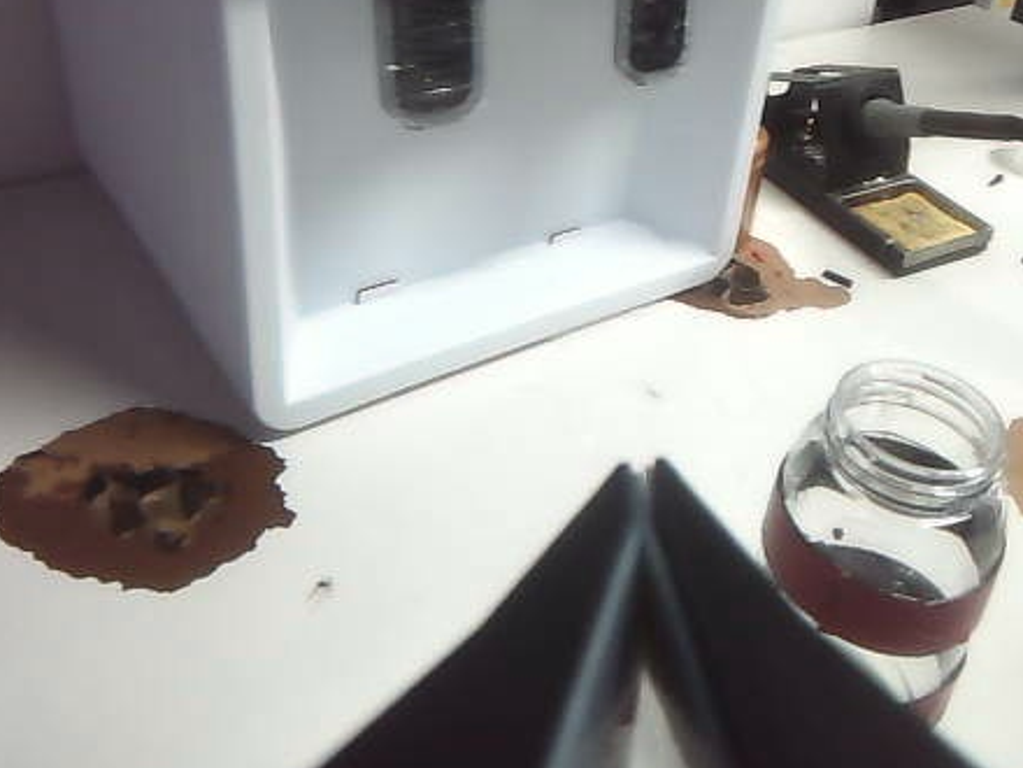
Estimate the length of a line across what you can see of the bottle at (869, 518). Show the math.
Actual size ≈ 6.0 cm
Endpoints: (777, 483), (996, 567)
Apparent size = √((996 − 777)² + (567 − 483)²) = 235 px
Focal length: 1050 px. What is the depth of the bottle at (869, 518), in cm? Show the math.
Distance from the camera = focal length × actual size / apparent size = 1050 × 6.0 / 235 = 26.8 cm
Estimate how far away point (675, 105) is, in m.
0.507
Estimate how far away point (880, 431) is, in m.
0.296
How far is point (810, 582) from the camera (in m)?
0.282
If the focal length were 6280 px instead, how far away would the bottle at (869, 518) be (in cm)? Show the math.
Distance from the camera = focal length × actual size / apparent size = 6280 × 6.0 / 235 = 160.3 cm
